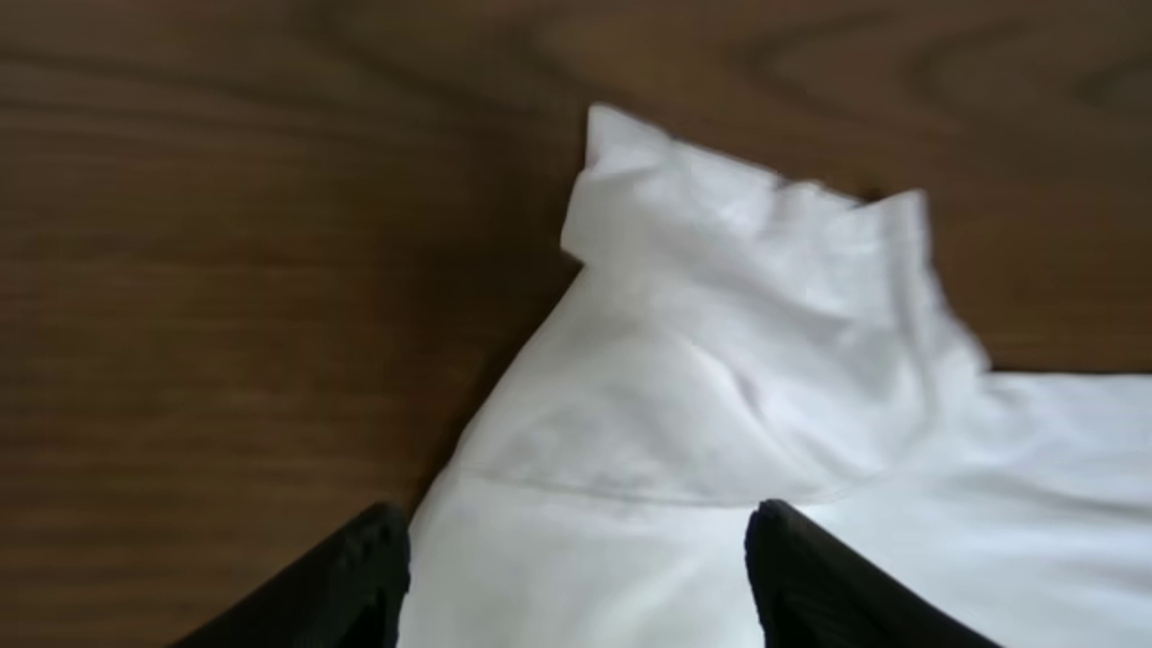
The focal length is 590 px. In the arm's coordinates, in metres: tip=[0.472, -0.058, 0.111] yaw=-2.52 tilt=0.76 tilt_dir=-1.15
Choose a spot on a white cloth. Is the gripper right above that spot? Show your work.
White cloth: pixel (746, 369)
Spot straight below the gripper: (514, 511)
Error right in the picture ≈ 0.091 m
Error up in the picture ≈ 0.055 m
Picture right, in the arm's axes = (cos(yaw), sin(yaw)) = (cos(-2.52), sin(-2.52)) = (-0.813, -0.582)
Picture up, in the arm's axes = (-sin(yaw), cos(yaw)) = (0.582, -0.813)
Move = error right × picture right + error up × picture up = 0.091 × (-0.813, -0.582) + 0.055 × (0.582, -0.813) = (-0.042, -0.098) m
New position = tip + move = (0.472, -0.058) + (-0.042, -0.098) = (0.430, -0.156) m
Length of the move = √((-0.042)² + (-0.098)²) = 0.107 m
Lined up (within 0.02 m)? 0.107 ≥ 0.02, so no
